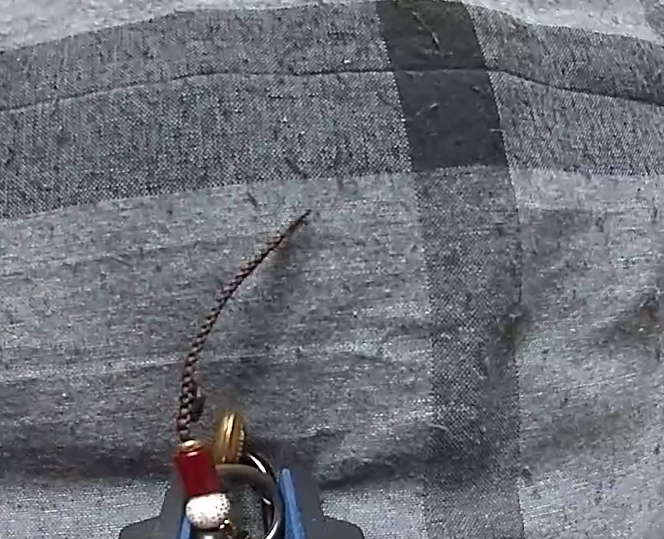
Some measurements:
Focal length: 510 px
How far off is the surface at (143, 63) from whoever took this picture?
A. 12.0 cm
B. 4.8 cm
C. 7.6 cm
A. 12.0 cm
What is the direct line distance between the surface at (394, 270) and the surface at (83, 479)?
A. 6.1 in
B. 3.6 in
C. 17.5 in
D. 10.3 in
B. 3.6 in
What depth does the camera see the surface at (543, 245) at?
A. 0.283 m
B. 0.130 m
B. 0.130 m
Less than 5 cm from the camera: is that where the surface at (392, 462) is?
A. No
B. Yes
A. No
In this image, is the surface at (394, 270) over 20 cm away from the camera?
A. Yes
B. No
B. No
